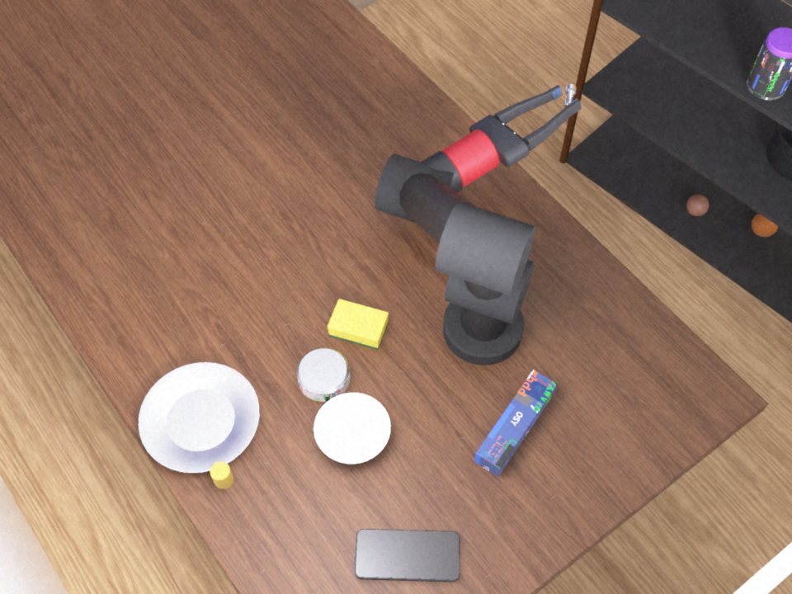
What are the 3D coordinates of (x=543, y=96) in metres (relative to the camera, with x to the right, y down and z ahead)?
(0.259, -0.352, 1.750)

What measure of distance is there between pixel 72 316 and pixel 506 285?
78.6cm

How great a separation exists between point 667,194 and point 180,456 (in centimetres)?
162.2

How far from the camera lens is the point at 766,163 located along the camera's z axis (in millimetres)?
2366

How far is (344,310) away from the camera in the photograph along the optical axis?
1656 millimetres

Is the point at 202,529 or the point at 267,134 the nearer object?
the point at 202,529

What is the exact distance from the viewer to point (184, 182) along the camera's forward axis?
6.030ft

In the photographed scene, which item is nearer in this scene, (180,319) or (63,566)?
(180,319)

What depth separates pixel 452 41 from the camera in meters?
2.972

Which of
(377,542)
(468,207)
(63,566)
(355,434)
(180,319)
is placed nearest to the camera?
(468,207)

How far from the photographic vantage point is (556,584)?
7.007ft

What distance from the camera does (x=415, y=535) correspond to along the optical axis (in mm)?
1483

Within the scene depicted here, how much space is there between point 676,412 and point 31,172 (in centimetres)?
122.8

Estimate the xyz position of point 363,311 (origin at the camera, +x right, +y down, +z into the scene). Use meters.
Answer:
(-0.054, 0.024, 1.655)

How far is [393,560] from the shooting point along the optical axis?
146.4cm

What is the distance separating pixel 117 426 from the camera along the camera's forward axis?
2329 mm

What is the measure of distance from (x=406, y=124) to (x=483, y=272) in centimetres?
65.6

